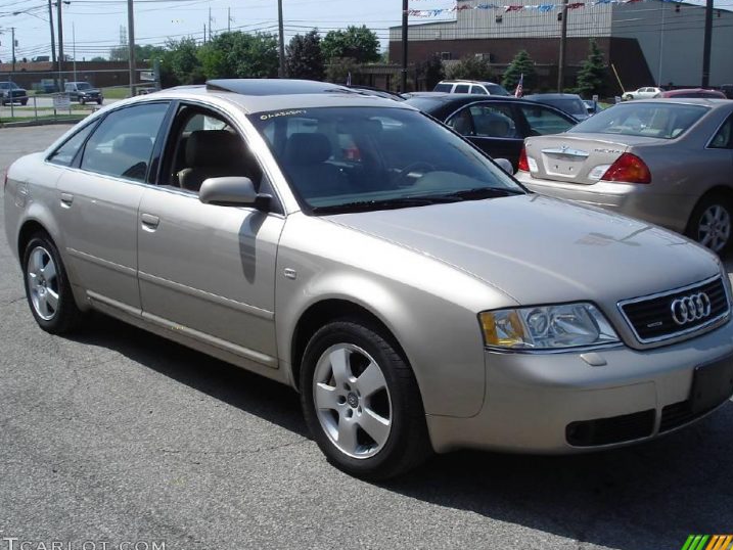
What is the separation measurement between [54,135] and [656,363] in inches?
1143

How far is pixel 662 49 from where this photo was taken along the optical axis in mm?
78822

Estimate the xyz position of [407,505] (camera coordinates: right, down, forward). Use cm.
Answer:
(16, 91, 366)

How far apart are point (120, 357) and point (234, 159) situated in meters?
1.58

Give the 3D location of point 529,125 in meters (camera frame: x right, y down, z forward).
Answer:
(2.10, -1.93, 11.93)

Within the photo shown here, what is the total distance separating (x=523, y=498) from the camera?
12.2ft

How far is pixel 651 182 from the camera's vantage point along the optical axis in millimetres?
8069

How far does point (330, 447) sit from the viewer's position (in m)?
3.99

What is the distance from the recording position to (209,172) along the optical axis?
5.09 meters

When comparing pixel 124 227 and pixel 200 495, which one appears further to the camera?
pixel 124 227

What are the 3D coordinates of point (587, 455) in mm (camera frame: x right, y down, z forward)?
(1001, 818, 4180)

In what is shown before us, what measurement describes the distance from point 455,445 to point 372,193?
144 centimetres

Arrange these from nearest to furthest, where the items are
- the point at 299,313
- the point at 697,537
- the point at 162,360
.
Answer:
the point at 697,537
the point at 299,313
the point at 162,360

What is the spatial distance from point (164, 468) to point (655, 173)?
5.59 m

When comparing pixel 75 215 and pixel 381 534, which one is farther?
pixel 75 215

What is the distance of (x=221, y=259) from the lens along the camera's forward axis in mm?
4473

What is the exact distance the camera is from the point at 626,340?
3.44 meters

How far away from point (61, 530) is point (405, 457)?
133cm

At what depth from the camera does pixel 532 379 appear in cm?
331

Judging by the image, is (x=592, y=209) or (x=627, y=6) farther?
(x=627, y=6)

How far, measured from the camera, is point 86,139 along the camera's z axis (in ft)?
19.7

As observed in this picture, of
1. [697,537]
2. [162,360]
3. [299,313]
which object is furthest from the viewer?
[162,360]

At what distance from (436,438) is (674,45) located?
3261 inches
